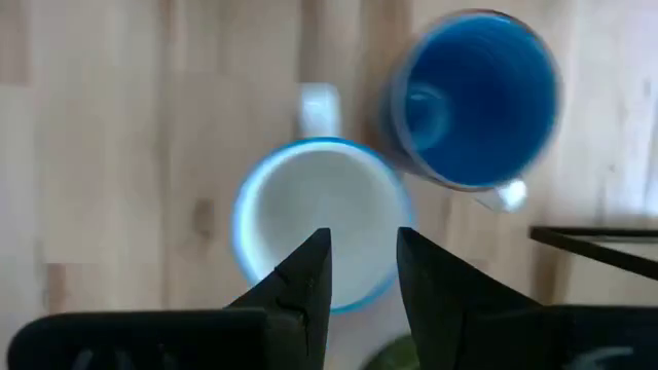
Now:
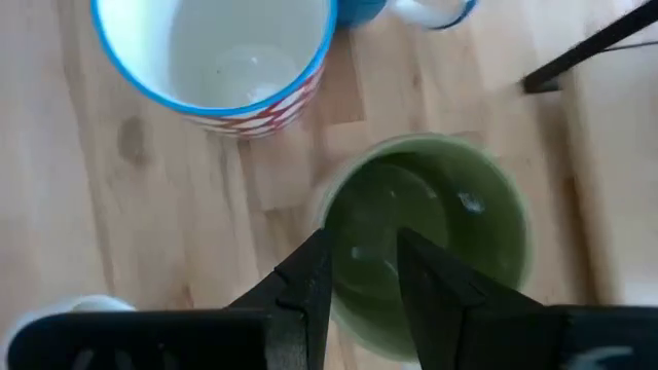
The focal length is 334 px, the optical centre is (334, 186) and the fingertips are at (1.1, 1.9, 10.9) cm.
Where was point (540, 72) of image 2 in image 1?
[546, 234]
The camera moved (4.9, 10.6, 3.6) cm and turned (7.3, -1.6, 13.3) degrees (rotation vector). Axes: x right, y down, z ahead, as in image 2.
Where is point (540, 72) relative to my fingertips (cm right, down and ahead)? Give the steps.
In image 1: (546, 234)
Lens distortion: small
Without the rotation = (546, 234) rotated by (-7.3, 1.6, -13.3) degrees = (574, 226)
Disparity in y = 226 − 72 = 154 px
Pixels from centre = 226 − 186 = 40 px
Depth = (focal length × move down − pixels from centre × move ahead) ÷ disparity = (334 × 10.6 − 40 × 3.6) ÷ 154 = (3540.4 − 144) ÷ 154 = 3396.4 ÷ 154 = 22.1 cm
Right of the camera ≈ 13.8 cm
Down from the camera ≈ -7.6 cm
From the fingertips = (right, down, depth) − fingertips = (13.8, -7.6, 22.1) − (1.1, 1.9, 10.9) = (12.7, -9.5, 11.2) cm
Between the fingers? no
